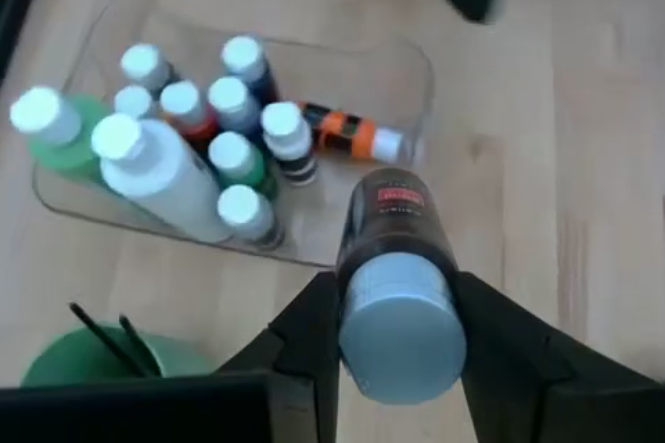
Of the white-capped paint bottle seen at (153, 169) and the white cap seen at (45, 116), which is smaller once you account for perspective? white cap
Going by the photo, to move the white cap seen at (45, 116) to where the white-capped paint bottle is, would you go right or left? right
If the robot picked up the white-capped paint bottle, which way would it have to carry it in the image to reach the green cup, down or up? down
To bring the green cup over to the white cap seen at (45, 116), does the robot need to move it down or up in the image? up
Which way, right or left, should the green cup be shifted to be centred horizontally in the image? right
